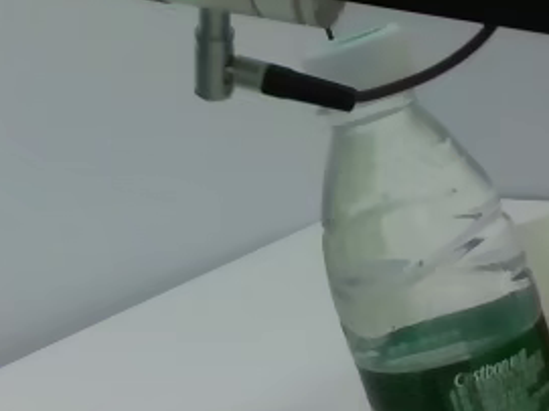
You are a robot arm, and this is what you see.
Estimate the distance between the camera and the bottle at pixel x=464, y=367.
36.5 centimeters
Camera-to-pixel x=491, y=59 range?
80.0 centimeters
Find the distance between pixel x=17, y=375 and the camera.
80.6 centimeters
I need to know which of pixel x=217, y=276 and pixel x=335, y=391 is farther from the camera.
pixel x=217, y=276
